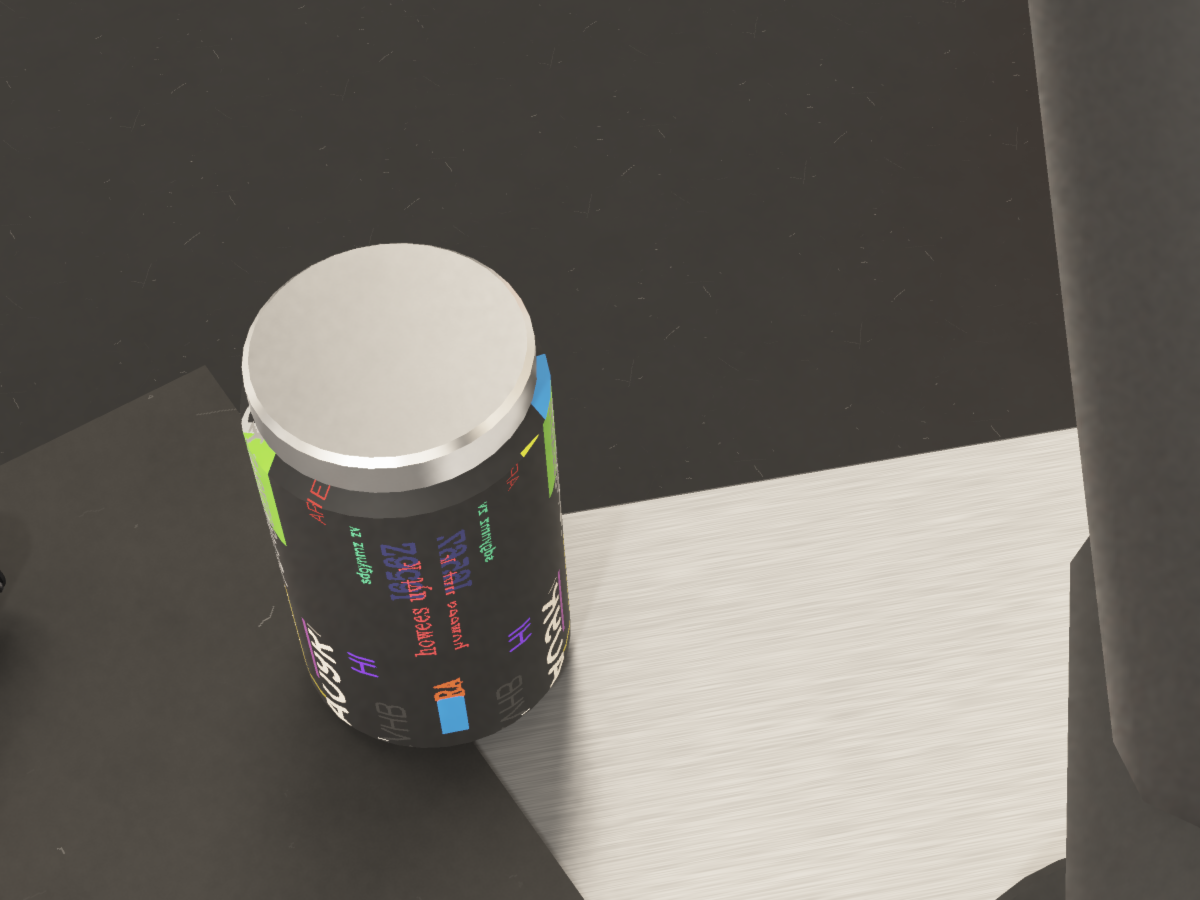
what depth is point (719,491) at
roughly 752 mm

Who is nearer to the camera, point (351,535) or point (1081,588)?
point (1081,588)

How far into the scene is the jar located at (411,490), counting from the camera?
roughly 585 mm

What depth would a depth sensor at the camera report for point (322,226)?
roughly 2122 mm

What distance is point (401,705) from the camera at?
roughly 666 mm

